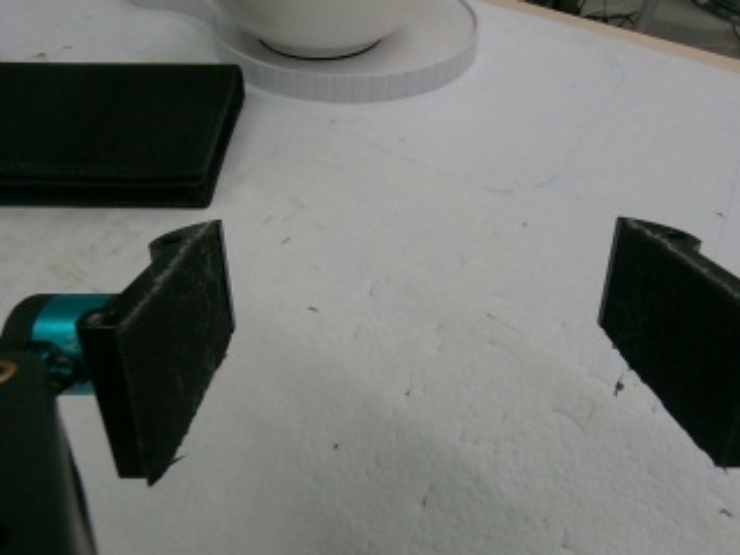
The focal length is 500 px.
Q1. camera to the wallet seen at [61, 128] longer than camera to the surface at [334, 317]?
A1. yes

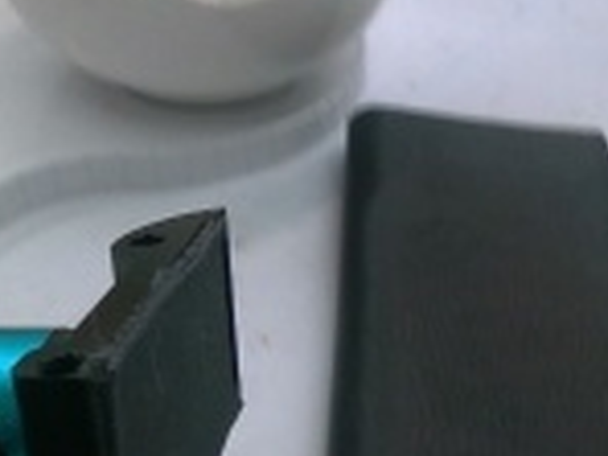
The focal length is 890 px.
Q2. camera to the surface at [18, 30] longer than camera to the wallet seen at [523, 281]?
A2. yes

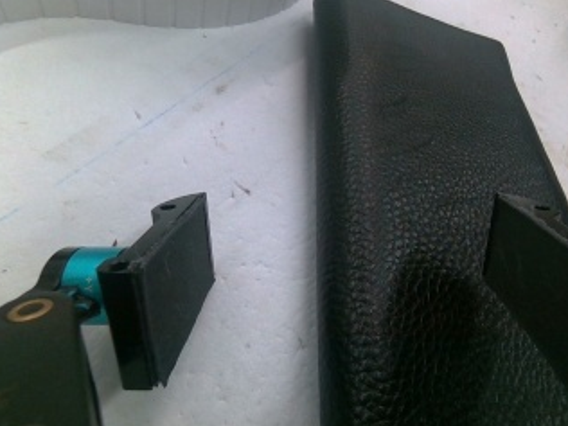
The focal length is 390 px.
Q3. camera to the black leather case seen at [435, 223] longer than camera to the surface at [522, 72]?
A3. no

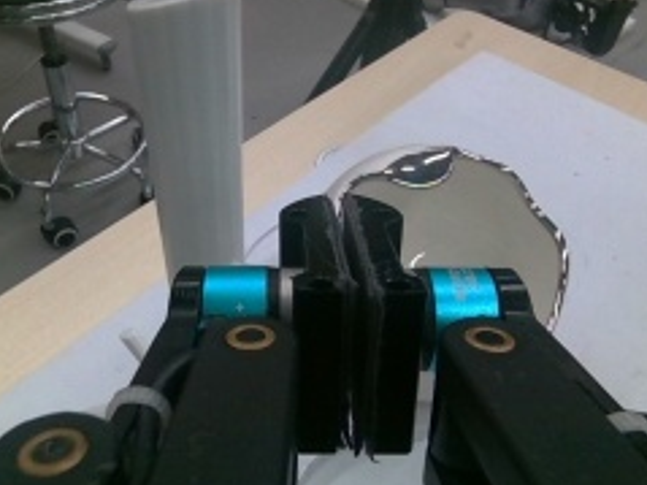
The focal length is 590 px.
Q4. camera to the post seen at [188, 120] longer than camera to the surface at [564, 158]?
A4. no

